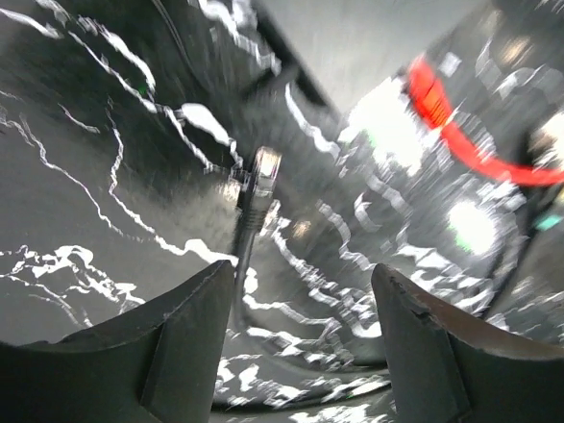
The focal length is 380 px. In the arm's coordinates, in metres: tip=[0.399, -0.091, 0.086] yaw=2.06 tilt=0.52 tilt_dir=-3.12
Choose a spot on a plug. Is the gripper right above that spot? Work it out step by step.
Plug: at (264, 174)
Going straight down, the gripper lands at: (273, 209)
Offset right in the picture ≈ -0.005 m
Offset up in the picture ≈ 0.021 m
Picture right, in the arm's axes = (cos(yaw), sin(yaw)) = (cos(2.06), sin(2.06)) = (-0.470, 0.883)
Picture up, in the arm's axes = (-sin(yaw), cos(yaw)) = (-0.883, -0.470)
Move = offset right × picture right + offset up × picture up = -0.005 × (-0.470, 0.883) + 0.021 × (-0.883, -0.470) = (-0.016, -0.014) m
Goal = tip + move = (0.399, -0.091) + (-0.016, -0.014) = (0.383, -0.105) m
Distance to move = √((-0.016)² + (-0.014)²) = 0.021 m
Lined up (within 0.02 m)? 0.021 ≥ 0.02, so no
